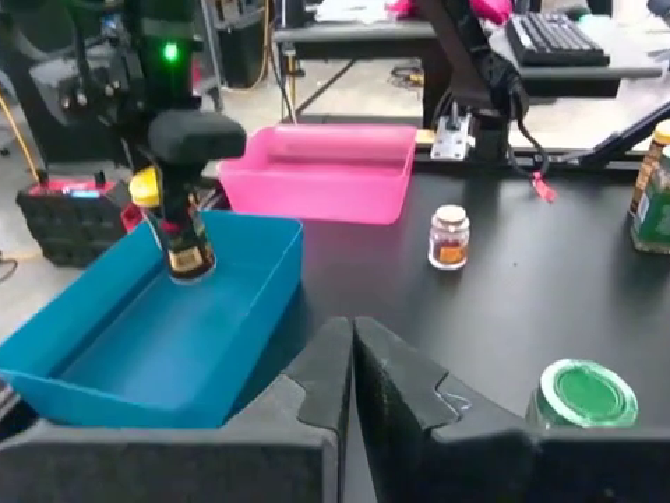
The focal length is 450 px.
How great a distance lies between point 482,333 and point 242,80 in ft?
14.753

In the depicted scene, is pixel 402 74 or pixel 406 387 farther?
pixel 402 74

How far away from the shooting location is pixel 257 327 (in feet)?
1.279

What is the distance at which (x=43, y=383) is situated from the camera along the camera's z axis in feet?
1.039

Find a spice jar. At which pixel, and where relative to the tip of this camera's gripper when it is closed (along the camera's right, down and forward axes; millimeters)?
[184, 245], offset (-144, -26, 305)

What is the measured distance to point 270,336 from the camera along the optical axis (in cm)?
43.1

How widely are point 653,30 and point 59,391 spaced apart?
5150mm

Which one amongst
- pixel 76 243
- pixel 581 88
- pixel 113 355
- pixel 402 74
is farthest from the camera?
pixel 402 74

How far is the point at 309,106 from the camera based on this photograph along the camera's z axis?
142.01 inches

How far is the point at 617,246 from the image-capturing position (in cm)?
51.9

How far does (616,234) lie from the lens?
0.539 metres

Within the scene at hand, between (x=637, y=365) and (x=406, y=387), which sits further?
(x=637, y=365)

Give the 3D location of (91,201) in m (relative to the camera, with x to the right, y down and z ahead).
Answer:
(-1.023, -0.208, 1.838)

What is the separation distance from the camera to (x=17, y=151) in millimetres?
3499

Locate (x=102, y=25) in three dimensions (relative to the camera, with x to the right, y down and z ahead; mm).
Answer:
(-165, -160, 310)

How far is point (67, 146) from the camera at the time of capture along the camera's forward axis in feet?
9.615

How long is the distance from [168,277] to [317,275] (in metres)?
0.176

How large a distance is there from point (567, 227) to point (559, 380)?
14.35 inches
